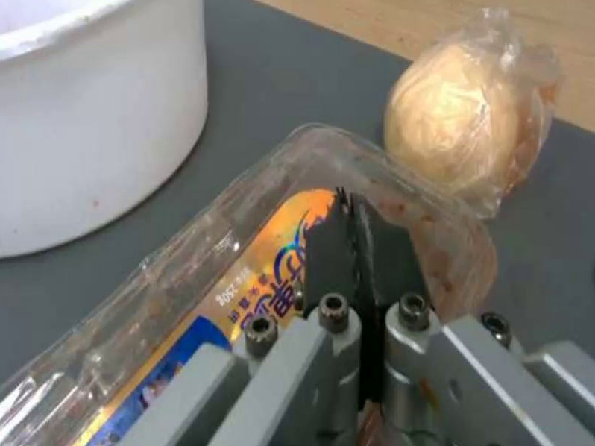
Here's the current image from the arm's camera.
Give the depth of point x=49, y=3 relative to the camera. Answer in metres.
0.297 metres
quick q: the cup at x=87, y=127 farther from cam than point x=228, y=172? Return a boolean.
false
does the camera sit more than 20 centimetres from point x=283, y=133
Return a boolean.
true
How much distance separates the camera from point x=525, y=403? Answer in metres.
0.061 metres
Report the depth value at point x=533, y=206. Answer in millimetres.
202 millimetres
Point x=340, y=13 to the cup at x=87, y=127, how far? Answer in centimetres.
29.1 centimetres
